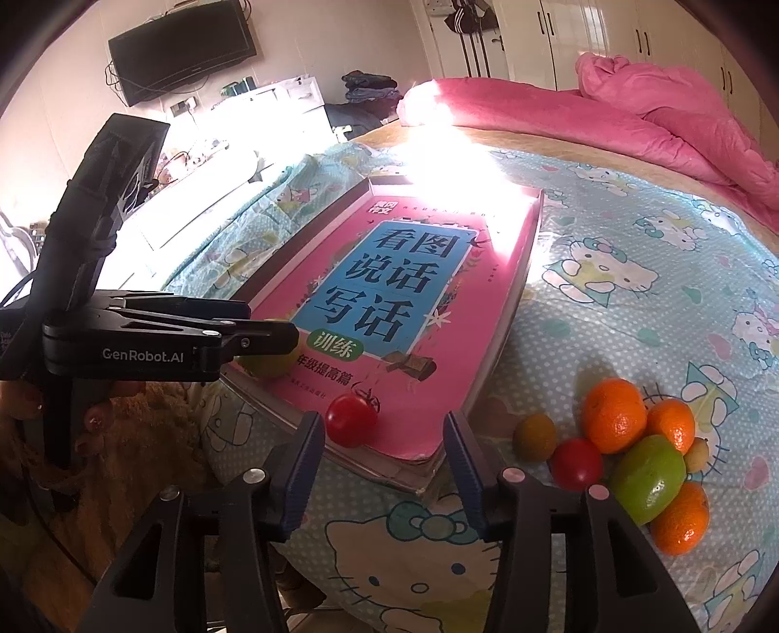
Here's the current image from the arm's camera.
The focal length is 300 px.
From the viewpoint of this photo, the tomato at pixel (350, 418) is 15.2 cm away.
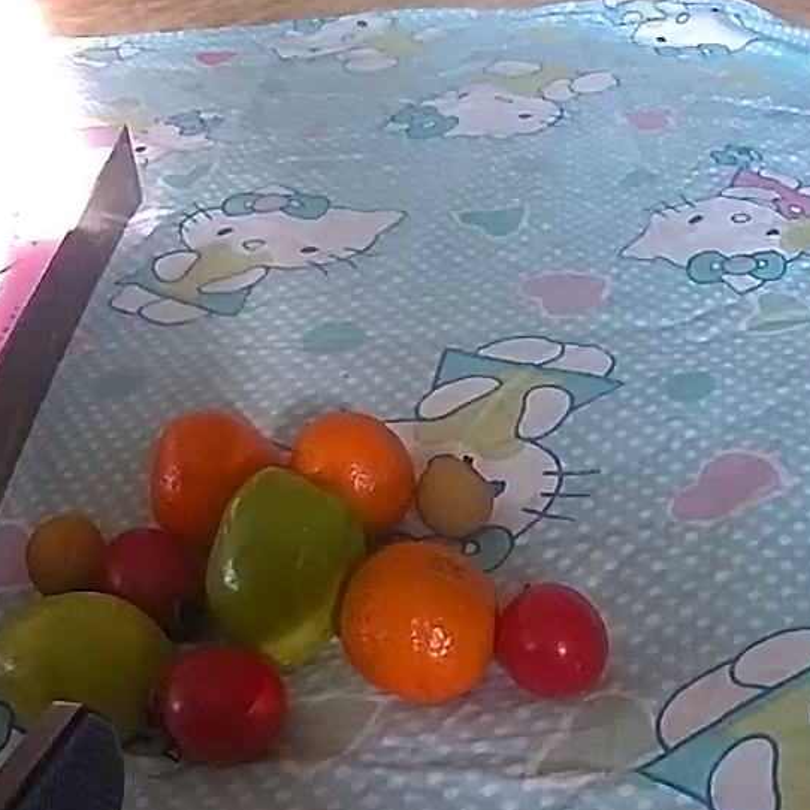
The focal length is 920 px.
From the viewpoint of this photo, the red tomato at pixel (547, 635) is 21.8 cm away.
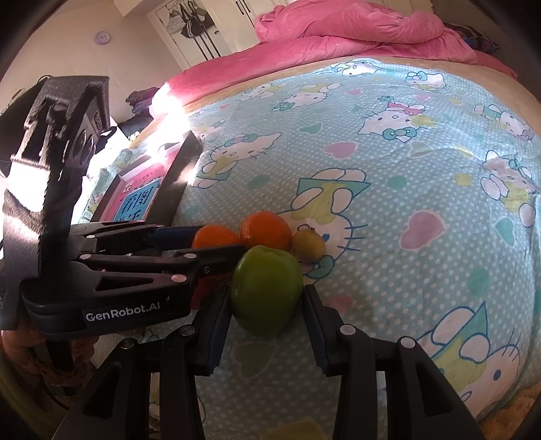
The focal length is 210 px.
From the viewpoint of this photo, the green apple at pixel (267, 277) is 10.0 cm away.
